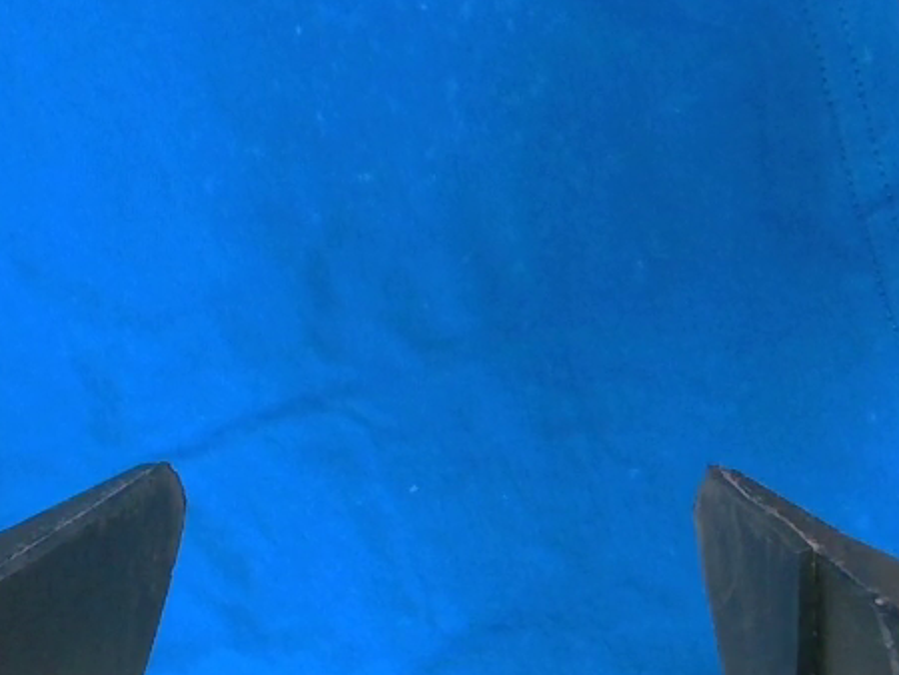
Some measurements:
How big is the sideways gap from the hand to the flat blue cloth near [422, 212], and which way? left: 0.004 m
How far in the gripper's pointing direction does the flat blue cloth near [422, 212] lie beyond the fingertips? 0.089 m
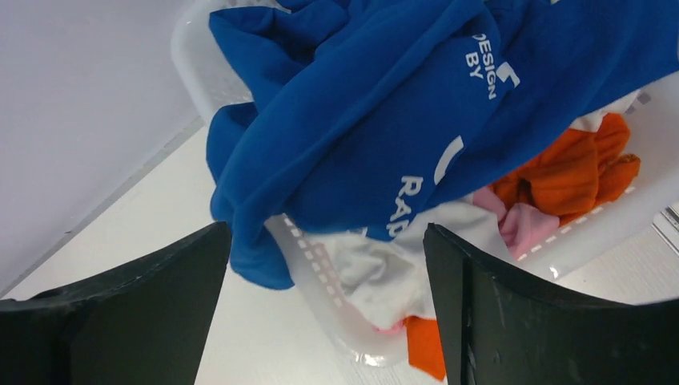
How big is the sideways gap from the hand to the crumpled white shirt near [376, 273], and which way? right: 0.032 m
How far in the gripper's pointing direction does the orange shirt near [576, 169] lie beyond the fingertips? 0.067 m
